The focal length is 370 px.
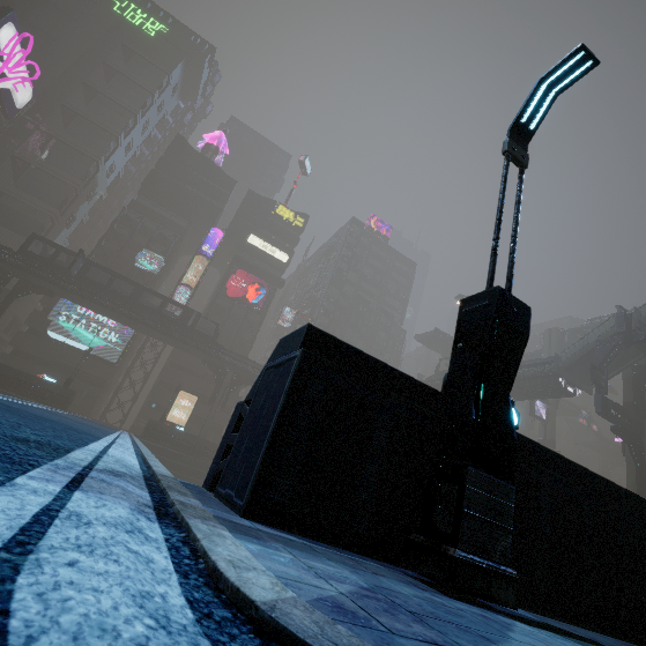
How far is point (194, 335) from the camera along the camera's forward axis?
147ft

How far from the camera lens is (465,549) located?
3.19 meters

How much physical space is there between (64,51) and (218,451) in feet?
274

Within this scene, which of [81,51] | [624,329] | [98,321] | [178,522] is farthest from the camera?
[81,51]

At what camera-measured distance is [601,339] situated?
104ft

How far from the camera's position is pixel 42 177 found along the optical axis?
5476 cm

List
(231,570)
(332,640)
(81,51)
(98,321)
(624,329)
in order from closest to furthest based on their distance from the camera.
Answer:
(332,640) < (231,570) < (624,329) < (98,321) < (81,51)

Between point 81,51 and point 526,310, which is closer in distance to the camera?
point 526,310

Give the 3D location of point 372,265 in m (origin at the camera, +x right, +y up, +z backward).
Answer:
(9.93, 11.74, -74.26)

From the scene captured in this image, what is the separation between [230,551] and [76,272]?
154 ft

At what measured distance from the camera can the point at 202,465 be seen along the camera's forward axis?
4116 cm

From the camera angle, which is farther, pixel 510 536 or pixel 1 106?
pixel 1 106

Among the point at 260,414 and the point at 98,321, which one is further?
the point at 98,321

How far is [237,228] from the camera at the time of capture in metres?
61.8

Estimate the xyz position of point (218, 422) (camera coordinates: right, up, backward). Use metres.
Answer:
(-14.96, -14.16, -53.33)

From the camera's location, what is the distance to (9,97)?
51.5m

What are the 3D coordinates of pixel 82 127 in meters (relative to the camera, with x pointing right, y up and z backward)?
(-39.22, 31.89, -59.16)

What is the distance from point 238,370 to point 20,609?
48525mm

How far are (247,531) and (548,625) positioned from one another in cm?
299

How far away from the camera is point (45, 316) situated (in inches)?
1838

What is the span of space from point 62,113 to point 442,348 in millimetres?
73408

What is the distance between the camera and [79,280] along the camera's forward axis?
40.4 meters

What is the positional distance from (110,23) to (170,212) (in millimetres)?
39361
